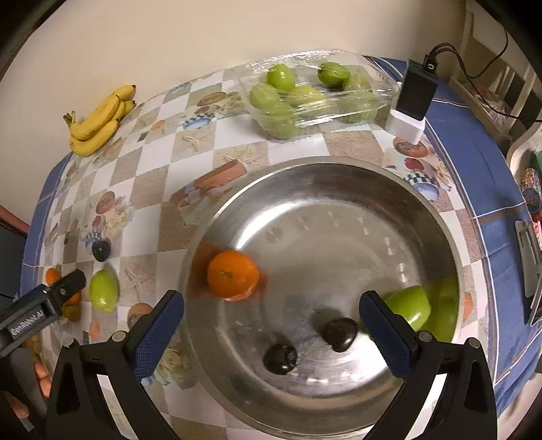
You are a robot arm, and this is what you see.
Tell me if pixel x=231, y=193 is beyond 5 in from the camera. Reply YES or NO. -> YES
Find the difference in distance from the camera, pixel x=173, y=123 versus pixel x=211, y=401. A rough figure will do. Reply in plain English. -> The gap is 5 in.
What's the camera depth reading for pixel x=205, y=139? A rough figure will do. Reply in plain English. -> I'd say 10 in.
